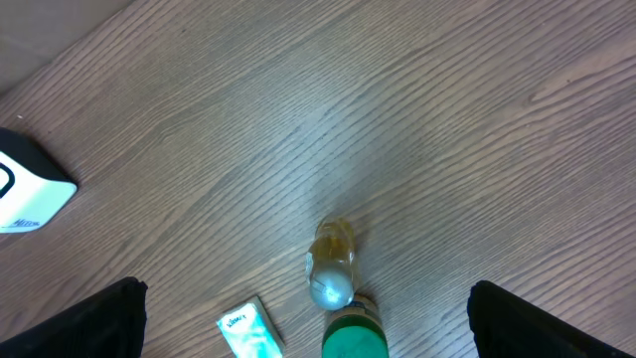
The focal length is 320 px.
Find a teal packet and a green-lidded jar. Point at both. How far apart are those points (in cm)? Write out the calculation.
Teal packet: at (245, 326), depth ≈ 37.7 cm
Green-lidded jar: at (354, 339), depth ≈ 30.8 cm
Offset in the image plane ≈ 12.0 cm
Depth offset = 37.7 - 30.8 = 6.9 cm
Distance = √(offset in the image plane² + depth offset²) = √(12.0² + 6.9²) = 13.8 cm
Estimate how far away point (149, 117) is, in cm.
40.8
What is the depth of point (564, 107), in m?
0.367
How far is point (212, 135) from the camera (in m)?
0.402
